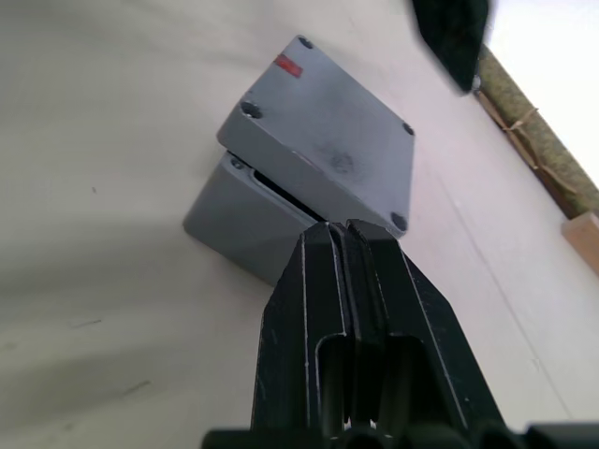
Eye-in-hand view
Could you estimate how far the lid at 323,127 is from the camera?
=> 129 mm
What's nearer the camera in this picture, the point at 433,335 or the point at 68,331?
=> the point at 433,335
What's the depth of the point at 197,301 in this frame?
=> 114 mm
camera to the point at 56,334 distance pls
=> 86 mm
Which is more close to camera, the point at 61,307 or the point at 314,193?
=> the point at 61,307
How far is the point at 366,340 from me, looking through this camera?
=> 61 mm
